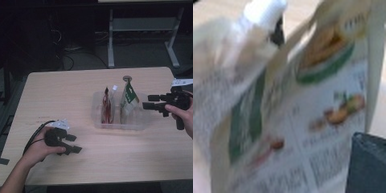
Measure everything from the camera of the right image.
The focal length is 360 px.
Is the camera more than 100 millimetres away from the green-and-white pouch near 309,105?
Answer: yes
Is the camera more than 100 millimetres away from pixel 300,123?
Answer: yes
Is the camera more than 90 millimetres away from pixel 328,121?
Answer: yes
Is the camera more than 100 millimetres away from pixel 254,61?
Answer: yes
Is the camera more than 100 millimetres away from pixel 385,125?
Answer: yes
